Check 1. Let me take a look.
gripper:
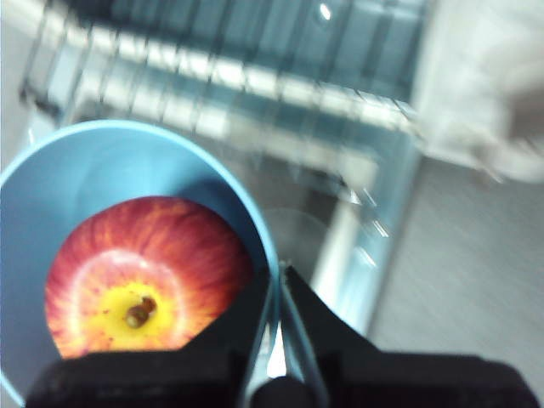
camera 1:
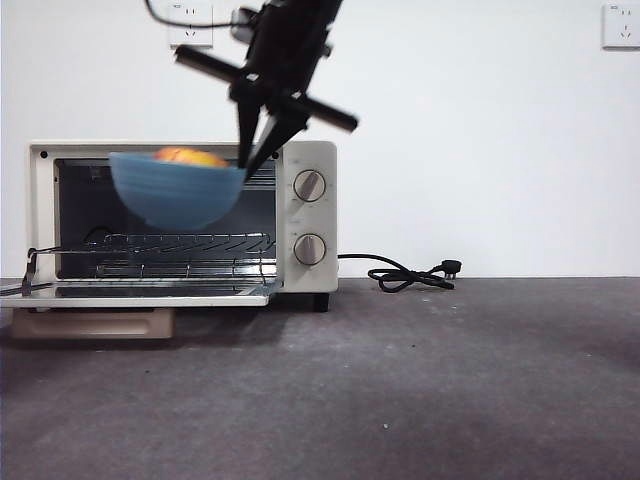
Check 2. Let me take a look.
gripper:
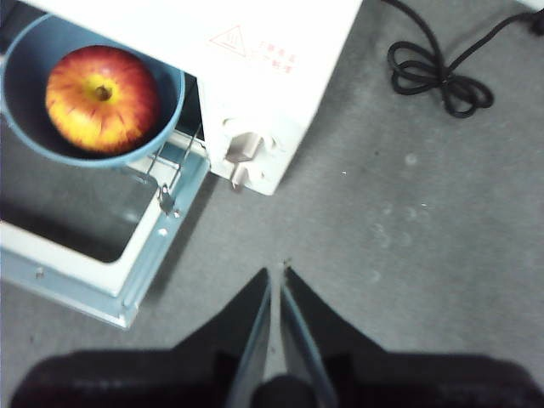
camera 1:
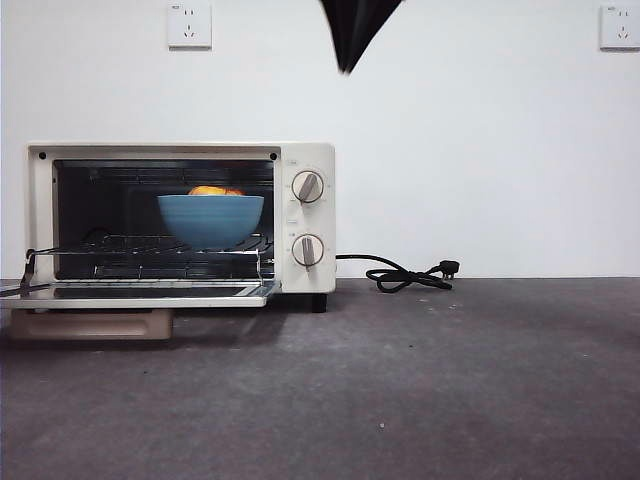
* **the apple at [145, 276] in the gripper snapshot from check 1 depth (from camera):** 5 inches
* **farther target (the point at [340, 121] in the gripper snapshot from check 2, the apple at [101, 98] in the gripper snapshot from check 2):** The point at [340, 121] in the gripper snapshot from check 2
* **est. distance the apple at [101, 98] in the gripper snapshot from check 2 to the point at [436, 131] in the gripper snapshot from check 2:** 14 inches
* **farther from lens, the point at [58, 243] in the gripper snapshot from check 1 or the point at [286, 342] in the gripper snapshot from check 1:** The point at [58, 243] in the gripper snapshot from check 1
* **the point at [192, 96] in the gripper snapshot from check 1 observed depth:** 11 inches
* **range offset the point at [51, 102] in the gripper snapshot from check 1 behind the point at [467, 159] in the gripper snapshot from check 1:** 3 inches
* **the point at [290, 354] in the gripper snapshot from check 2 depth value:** 4 inches
